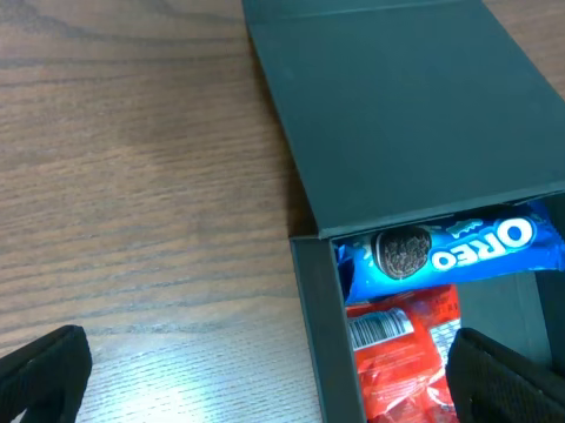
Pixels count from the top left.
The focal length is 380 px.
Query: Suppose the robot wants the blue packet @ [459, 248] dead centre in its view. Should it rotate the camera right or left?
Result: right
Query: From the camera's view, which side of the blue packet @ [459, 248], right or left, is nearer to the gripper?
Result: left
Query: Trimming the image from the top edge downward, which of the lid @ [433, 129] or the blue packet @ [459, 248] stays visible longer?
Result: the blue packet
Query: If this photo were placed immediately to the right of another photo, would the lid @ [433, 129] be closer to the join than to this photo's outer edge?
Result: no
